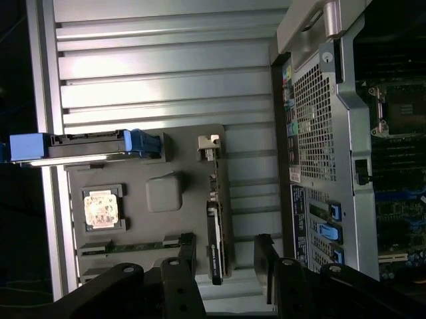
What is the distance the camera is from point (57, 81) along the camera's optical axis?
0.36 meters

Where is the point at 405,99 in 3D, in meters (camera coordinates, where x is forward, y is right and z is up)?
(0.351, 0.261, 0.086)

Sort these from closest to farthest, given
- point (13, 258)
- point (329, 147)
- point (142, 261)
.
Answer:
point (329, 147) → point (142, 261) → point (13, 258)

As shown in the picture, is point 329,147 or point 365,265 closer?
point 365,265

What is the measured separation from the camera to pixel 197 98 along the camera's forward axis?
0.36 m

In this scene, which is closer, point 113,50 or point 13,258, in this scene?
point 113,50

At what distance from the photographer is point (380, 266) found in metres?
0.36

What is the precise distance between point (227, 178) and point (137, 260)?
6.66 inches

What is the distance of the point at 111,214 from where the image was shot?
343 mm

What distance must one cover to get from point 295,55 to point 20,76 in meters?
1.35

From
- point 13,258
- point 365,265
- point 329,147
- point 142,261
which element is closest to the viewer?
point 365,265

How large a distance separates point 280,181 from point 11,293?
1.48 m

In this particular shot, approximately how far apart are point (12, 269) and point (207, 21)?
143.9cm

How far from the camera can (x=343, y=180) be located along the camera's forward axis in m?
0.21

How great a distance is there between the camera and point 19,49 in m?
1.20

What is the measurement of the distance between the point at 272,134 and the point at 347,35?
17.0 centimetres

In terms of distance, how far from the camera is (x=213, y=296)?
1.223 ft

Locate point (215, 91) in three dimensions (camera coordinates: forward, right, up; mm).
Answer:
(365, 5, 99)

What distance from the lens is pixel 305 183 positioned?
300mm

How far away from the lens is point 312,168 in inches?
10.84

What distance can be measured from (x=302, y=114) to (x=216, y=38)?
167 mm

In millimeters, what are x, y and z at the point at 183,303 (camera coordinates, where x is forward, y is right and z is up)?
(76, -8, -42)

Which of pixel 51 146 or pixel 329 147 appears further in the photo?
pixel 329 147
